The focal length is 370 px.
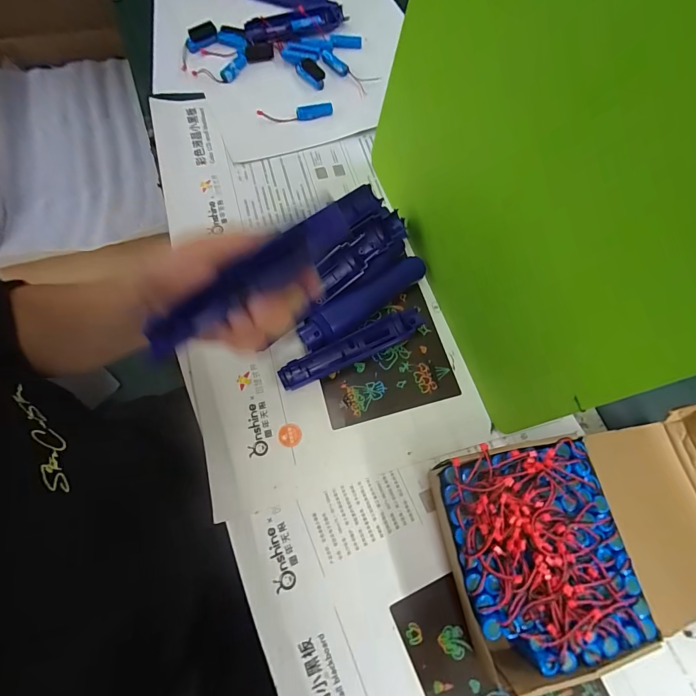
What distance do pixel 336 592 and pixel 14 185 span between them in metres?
0.769

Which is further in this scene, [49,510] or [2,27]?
[2,27]

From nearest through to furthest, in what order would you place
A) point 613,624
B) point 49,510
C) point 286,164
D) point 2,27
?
point 613,624 → point 49,510 → point 286,164 → point 2,27

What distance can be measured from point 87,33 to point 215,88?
330mm

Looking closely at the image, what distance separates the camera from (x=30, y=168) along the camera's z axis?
61.7 centimetres

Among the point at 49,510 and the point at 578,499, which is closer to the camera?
the point at 578,499

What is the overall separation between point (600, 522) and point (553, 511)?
1.81 inches

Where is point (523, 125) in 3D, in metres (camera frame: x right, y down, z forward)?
(0.235, -0.299, 0.490)

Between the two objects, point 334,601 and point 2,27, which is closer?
point 334,601

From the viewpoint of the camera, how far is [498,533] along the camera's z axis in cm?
28.6

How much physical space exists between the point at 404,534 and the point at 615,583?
6.72 inches

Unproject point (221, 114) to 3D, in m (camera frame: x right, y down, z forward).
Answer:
(-0.179, -0.331, 0.521)

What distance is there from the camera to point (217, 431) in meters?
0.364

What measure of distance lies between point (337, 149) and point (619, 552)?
1.813ft

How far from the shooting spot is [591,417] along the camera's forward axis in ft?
1.298

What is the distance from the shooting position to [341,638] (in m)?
0.312

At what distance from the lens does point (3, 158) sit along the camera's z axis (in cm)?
61.2

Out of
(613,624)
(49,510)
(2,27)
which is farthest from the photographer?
(2,27)

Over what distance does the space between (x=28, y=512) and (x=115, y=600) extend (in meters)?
0.121

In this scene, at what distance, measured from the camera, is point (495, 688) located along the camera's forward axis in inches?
12.16

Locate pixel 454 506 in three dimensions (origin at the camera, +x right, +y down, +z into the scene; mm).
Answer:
(91, 135, 310)

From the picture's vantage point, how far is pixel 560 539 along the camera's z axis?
29.5 cm

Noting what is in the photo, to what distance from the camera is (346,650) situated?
0.309 meters
